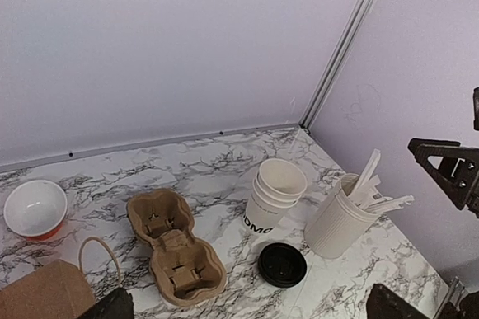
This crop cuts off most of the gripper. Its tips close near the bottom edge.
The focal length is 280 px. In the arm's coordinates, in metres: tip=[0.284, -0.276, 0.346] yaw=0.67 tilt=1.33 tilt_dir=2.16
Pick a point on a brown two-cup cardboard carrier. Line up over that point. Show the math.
Brown two-cup cardboard carrier: pixel (178, 274)
Going straight down, the gripper lands: below the picture
Offset right in the picture ≈ -0.013 m
Offset up in the picture ≈ 0.164 m
Picture right, in the arm's axes = (cos(yaw), sin(yaw)) = (cos(0.67), sin(0.67)) = (0.784, 0.621)
Picture up, in the arm's axes = (-sin(yaw), cos(yaw)) = (-0.621, 0.784)
Move = offset right × picture right + offset up × picture up = -0.013 × (0.784, 0.621) + 0.164 × (-0.621, 0.784) = (-0.112, 0.121) m
New position = tip + move = (0.284, -0.276) + (-0.112, 0.121) = (0.172, -0.155) m
Distance to move = √((-0.112)² + 0.121²) = 0.165 m
Lined up before moving (within 0.02 m)? 0.165 ≥ 0.02, so no
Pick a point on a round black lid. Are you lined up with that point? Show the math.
Round black lid: pixel (283, 266)
Going straight down, the gripper lands: below the picture
Offset right in the picture ≈ 0.172 m
Offset up in the picture ≈ 0.212 m
Picture right, in the arm's axes = (cos(yaw), sin(yaw)) = (cos(0.67), sin(0.67)) = (0.784, 0.621)
Picture up, in the arm's axes = (-sin(yaw), cos(yaw)) = (-0.621, 0.784)
Move = offset right × picture right + offset up × picture up = 0.172 × (0.784, 0.621) + 0.212 × (-0.621, 0.784) = (0.003, 0.273) m
New position = tip + move = (0.284, -0.276) + (0.003, 0.273) = (0.287, -0.003) m
Distance to move = √(0.003² + 0.273²) = 0.273 m
Lined up (within 0.02 m)? 0.273 ≥ 0.02, so no
